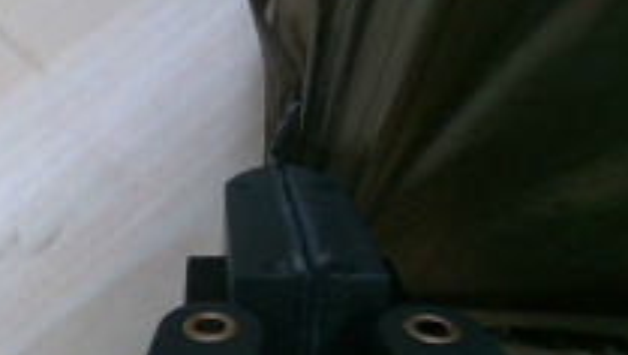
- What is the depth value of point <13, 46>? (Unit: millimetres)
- 171 millimetres or so.
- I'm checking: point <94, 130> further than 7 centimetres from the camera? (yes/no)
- Yes.
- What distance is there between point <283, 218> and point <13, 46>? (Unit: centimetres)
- Roughly 11.7 centimetres in a straight line.
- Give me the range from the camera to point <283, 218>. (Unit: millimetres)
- Looks like 96 millimetres.
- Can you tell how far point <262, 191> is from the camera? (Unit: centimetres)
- The depth is 11.2 centimetres.
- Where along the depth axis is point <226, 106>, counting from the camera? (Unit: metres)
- I'd estimate 0.175 metres.
